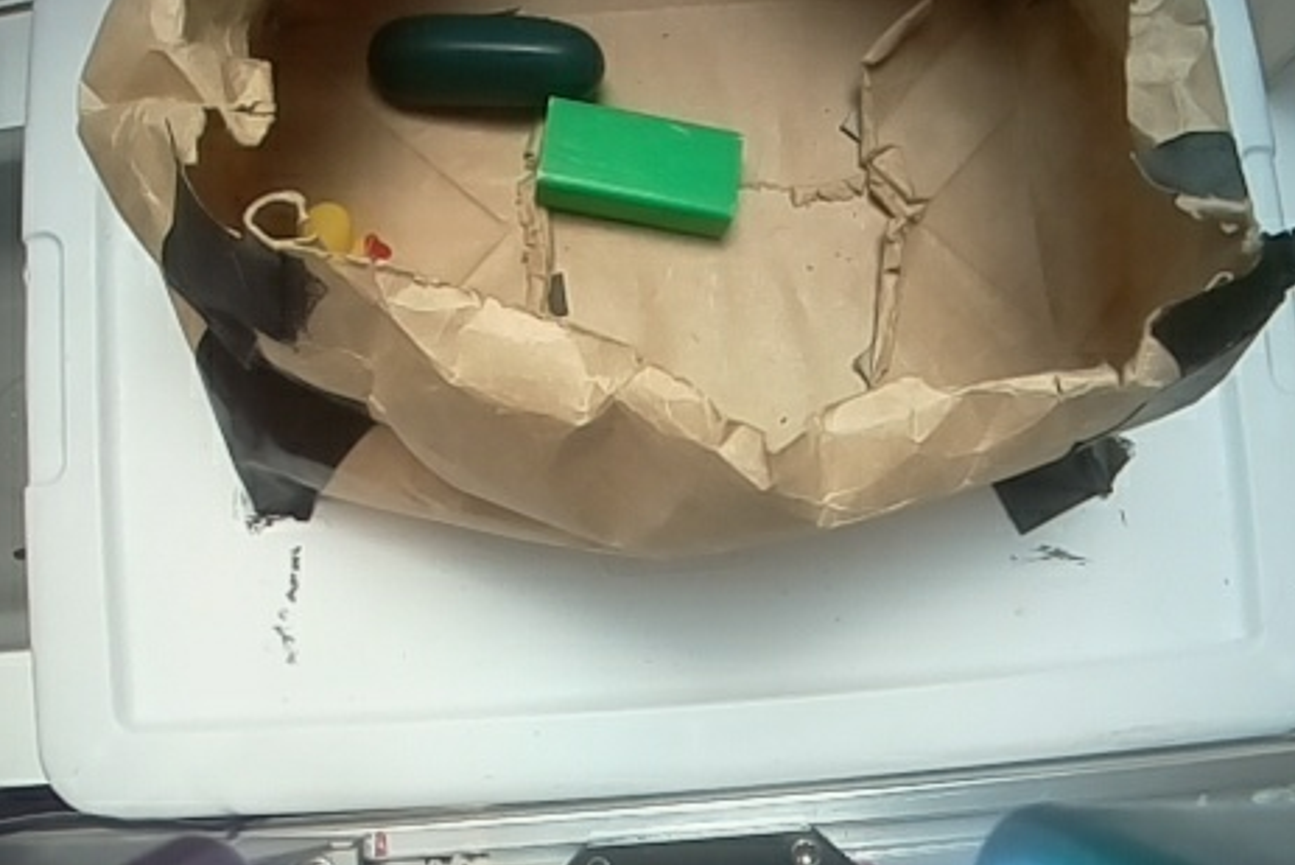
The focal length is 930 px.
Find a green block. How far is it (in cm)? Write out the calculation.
Location: (639, 166)
Endpoints: (537, 150), (740, 191)
Size in the image = √((740 - 537)² + (191 - 150)²) = 207 px
True size ≈ 7.1 cm
Depth = focal length · true size / size in the image = 930 · 7.1 / 207 = 31.9 cm
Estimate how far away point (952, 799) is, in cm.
34.1
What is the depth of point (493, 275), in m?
0.322
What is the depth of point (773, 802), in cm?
34.0
